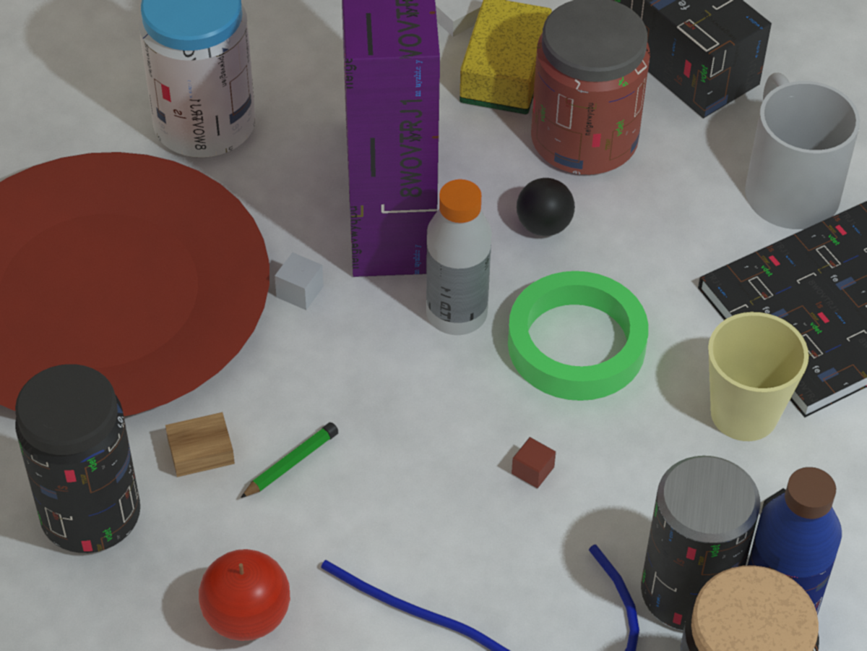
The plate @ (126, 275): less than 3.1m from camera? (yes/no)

yes

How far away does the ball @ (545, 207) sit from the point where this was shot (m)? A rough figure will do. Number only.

1.5

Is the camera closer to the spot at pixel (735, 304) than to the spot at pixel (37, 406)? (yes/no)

no

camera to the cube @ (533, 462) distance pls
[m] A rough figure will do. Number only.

1.4

